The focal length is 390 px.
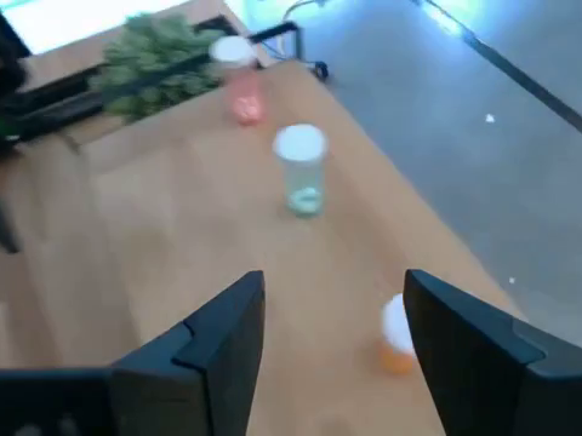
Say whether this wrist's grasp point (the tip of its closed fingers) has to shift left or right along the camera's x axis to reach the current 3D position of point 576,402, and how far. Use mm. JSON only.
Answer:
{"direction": "right", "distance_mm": 22}

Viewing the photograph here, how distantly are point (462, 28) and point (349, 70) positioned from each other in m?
0.638

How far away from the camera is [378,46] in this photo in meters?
1.904

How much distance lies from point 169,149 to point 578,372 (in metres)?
0.290

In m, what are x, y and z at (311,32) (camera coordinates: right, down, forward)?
(0.103, -0.954, 2.005)

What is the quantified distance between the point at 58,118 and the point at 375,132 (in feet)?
4.261

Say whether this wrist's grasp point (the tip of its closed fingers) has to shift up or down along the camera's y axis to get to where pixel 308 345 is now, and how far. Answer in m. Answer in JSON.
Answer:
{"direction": "down", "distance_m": 0.053}

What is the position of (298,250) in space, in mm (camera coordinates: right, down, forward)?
(5, 20, 249)

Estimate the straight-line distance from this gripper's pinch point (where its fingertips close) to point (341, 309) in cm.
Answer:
12.4

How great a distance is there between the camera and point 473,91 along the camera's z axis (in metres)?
1.697

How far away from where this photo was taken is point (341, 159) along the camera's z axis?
283mm

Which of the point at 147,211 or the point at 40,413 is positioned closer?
the point at 40,413

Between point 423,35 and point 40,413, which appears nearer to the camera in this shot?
point 40,413

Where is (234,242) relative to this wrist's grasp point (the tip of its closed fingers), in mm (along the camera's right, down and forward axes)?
(-50, -3, 146)

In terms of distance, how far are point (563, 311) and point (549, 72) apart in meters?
1.133

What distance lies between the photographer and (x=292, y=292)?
235 millimetres

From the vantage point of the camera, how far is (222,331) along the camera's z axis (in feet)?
0.231

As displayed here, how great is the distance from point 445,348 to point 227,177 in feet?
0.731

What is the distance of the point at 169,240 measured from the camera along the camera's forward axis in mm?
259

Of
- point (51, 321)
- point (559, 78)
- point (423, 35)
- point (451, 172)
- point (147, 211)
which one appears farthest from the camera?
point (423, 35)

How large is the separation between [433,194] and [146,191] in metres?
1.328

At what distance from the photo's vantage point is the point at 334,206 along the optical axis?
263 millimetres

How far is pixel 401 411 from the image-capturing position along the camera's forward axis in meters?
0.197

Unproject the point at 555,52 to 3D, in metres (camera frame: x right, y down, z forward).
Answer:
(1.235, -0.772, 1.777)

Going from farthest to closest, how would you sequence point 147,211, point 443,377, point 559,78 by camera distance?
point 559,78 > point 147,211 > point 443,377

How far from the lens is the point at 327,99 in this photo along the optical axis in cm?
31.4

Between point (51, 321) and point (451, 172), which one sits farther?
point (451, 172)
